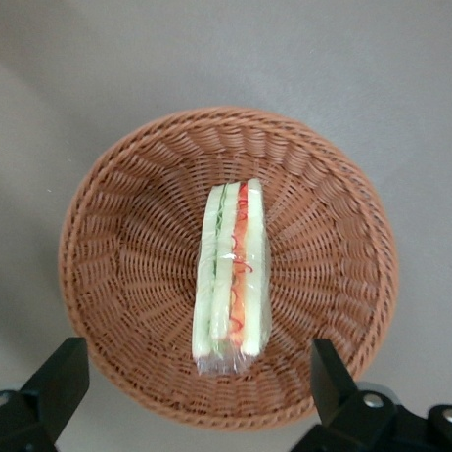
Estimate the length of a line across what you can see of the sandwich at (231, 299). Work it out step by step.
Real size: about 15.3 cm
Edges: (231, 183), (231, 372)
Size in pixels = 372 - 183 = 189 px
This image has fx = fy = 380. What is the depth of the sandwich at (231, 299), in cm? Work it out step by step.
Depth = focal length * real size / size in pixels = 380 * 15.3 / 189 = 30.8 cm
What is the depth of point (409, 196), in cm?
35.5
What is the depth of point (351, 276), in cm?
34.6
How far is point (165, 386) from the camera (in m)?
0.369
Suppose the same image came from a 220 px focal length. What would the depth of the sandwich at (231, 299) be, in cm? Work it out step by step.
Depth = focal length * real size / size in pixels = 220 * 15.3 / 189 = 17.8 cm
